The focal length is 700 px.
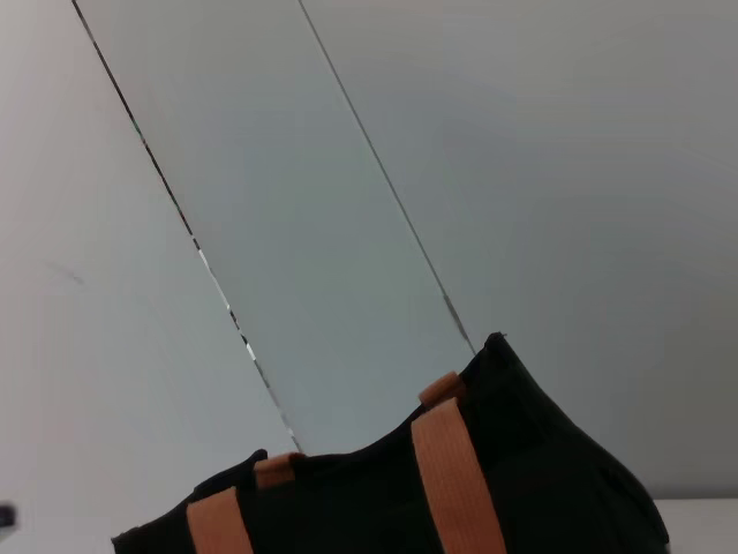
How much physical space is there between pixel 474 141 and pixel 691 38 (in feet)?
0.576

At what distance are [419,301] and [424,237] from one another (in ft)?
0.217

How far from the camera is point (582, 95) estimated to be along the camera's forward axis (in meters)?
0.490

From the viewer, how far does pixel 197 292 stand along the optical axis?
88.4 cm

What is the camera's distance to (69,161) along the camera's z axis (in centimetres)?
83.9

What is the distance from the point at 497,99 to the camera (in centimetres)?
53.5

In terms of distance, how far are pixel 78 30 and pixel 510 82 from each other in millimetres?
627

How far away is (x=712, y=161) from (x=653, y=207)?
49mm

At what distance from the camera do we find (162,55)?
2.636 ft

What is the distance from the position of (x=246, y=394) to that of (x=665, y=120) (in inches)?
23.78

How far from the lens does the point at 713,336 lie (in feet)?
1.594

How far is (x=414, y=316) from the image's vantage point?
0.667 meters

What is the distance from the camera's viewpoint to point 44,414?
0.750 metres

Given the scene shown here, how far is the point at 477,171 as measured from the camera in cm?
56.7

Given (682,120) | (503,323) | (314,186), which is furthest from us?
(314,186)

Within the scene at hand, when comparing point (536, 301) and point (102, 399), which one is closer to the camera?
point (536, 301)

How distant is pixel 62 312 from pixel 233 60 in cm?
33.8

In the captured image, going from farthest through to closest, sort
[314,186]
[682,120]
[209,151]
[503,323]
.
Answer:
[209,151] > [314,186] > [503,323] > [682,120]

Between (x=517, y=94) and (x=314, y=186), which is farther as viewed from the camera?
(x=314, y=186)

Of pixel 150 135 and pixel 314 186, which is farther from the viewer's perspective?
pixel 150 135

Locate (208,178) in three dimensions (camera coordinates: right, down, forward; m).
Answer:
(-0.198, -0.118, 0.824)

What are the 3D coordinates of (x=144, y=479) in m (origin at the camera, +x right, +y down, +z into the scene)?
(-0.260, 0.225, 0.789)

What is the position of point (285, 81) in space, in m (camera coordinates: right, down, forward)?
(-0.089, -0.192, 0.681)
